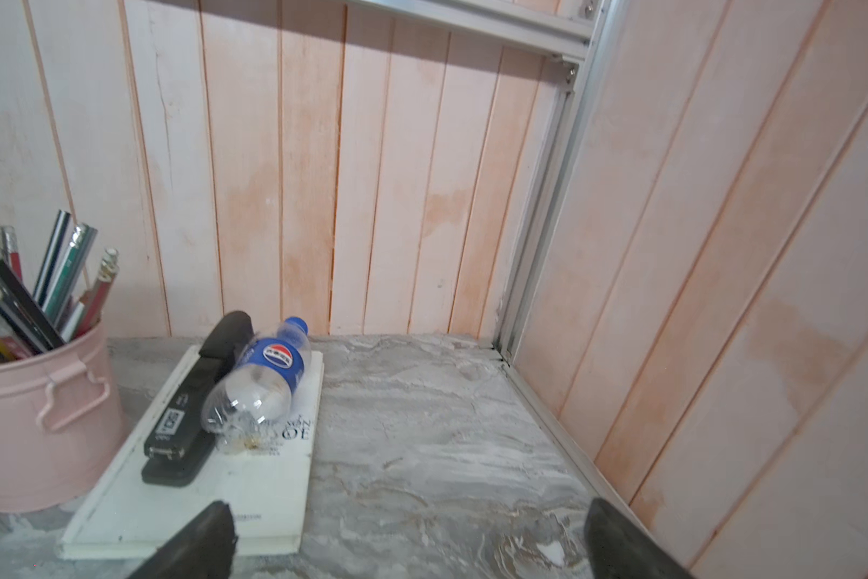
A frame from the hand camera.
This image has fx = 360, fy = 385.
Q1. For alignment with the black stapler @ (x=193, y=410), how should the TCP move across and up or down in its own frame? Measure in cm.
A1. Aligning the claw with the black stapler @ (x=193, y=410) in gripper coordinates takes 17.2 cm to the left and 10.2 cm down.

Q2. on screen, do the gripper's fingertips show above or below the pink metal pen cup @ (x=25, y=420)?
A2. In the photo, the gripper's fingertips are below the pink metal pen cup @ (x=25, y=420).

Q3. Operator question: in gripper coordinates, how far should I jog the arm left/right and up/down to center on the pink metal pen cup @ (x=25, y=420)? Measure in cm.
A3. To line the gripper up with the pink metal pen cup @ (x=25, y=420) in its own frame, it should move 25.2 cm to the left and 7.5 cm down.

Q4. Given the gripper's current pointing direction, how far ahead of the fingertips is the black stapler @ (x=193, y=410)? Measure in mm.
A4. About 158 mm along the axis.

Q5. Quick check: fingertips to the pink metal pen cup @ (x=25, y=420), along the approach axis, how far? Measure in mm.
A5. Something like 116 mm.

